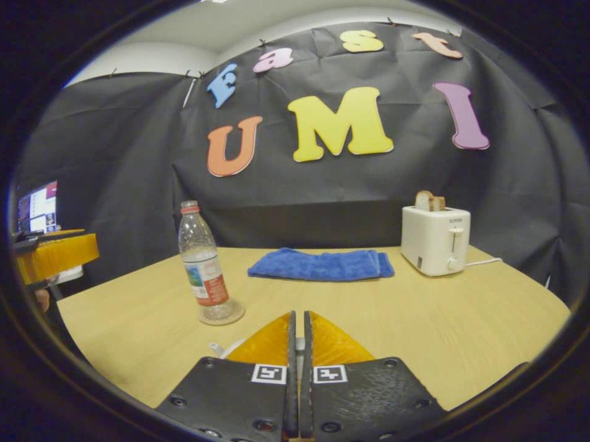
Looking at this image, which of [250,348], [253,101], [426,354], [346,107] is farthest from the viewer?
[253,101]

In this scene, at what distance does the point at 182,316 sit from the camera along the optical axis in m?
0.309

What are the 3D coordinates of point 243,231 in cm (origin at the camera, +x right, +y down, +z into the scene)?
(-22.7, 5.0, 88.0)

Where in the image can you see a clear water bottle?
[203,271]

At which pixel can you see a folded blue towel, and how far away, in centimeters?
(322,265), 52.1 centimeters

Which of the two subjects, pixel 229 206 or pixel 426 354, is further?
pixel 229 206

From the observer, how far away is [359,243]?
2.340 ft

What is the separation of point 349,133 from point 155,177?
94.2 cm

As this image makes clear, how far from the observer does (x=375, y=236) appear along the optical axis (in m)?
0.682

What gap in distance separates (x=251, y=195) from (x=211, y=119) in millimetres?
525

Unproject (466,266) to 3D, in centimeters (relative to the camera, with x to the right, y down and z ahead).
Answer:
(45.4, 12.0, 37.9)

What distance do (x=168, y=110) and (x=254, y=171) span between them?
2.451 feet

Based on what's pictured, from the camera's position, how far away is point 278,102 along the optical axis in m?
0.748

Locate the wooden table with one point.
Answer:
(461, 332)

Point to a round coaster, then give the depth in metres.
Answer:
[222, 317], 0.303 metres

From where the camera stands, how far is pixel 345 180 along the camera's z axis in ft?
2.225

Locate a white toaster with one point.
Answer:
(436, 239)

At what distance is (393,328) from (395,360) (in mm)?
234

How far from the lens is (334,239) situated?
747 millimetres

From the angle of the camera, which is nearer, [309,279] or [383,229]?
[309,279]

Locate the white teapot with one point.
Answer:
[238, 344]

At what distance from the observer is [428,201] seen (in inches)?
17.37

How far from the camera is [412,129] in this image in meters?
0.533
